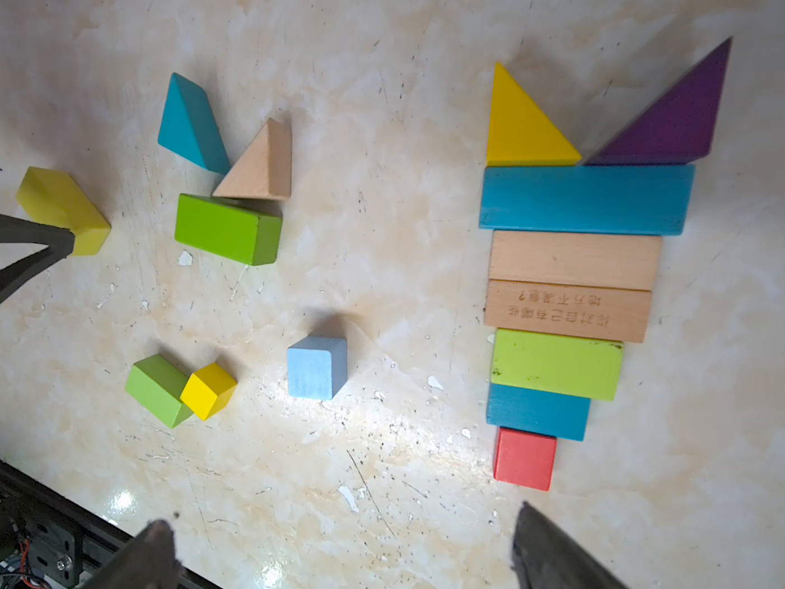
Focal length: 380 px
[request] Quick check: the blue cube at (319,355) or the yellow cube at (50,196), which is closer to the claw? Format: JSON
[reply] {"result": "blue cube"}
